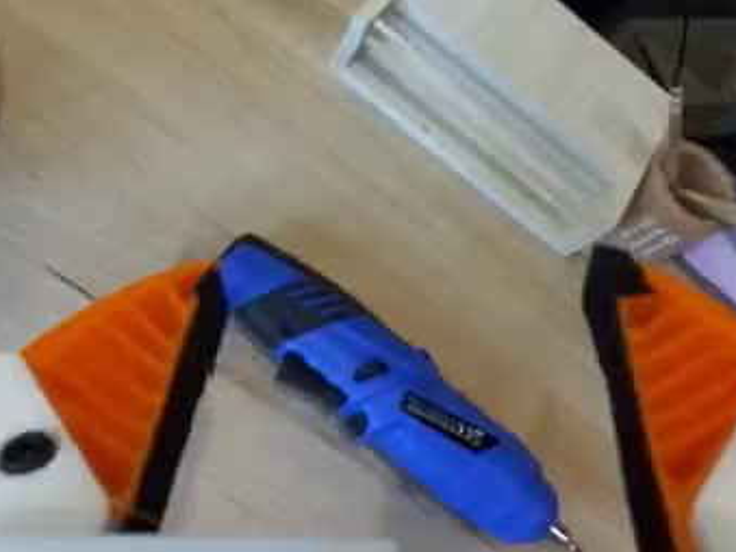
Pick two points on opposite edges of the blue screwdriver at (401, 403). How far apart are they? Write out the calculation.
Physical span ~ 5.0 cm
Endpoints: (369, 446), (433, 361)
Span in pixels = sqrt((433 - 369)**2 + (446 - 361)**2) = 106 px
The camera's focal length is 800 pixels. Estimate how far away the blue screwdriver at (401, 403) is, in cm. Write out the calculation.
Distance from the camera = focal length * physical span / span in pixels = 800 * 5.0 / 106 = 37.7 cm
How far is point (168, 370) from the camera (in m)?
0.141
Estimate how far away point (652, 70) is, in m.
1.621
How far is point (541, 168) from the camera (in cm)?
46.4
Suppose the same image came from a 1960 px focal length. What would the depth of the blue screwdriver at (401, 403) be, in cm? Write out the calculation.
Distance from the camera = focal length * physical span / span in pixels = 1960 * 5.0 / 106 = 92.5 cm
